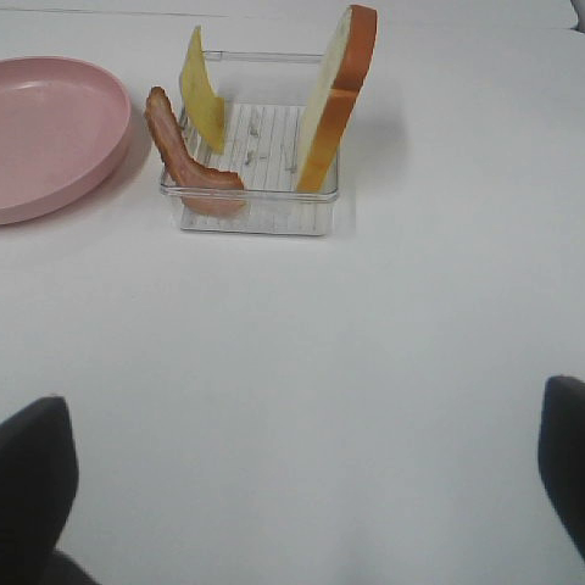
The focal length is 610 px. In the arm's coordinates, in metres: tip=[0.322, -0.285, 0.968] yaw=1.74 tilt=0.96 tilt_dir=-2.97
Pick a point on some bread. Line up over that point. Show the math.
Bread: at (350, 49)
Going straight down, the gripper lands: below the image
Gap right in the image ≈ 0.043 m
Gap up in the image ≈ 0.316 m
Image right, in the arm's axes = (cos(yaw), sin(yaw)) = (cos(1.74), sin(1.74)) = (-0.168, 0.986)
Image up, in the arm's axes = (-sin(yaw), cos(yaw)) = (-0.986, -0.168)
Move = gap right × image right + gap up × image up = 0.043 × (-0.168, 0.986) + 0.316 × (-0.986, -0.168) = (-0.319, -0.011) m
New position = tip + move = (0.322, -0.285) + (-0.319, -0.011) = (0.003, -0.296) m
Distance to move = √((-0.319)² + (-0.011)²) = 0.319 m
Lined up before moving (within 0.02 m)? 0.319 ≥ 0.02, so no
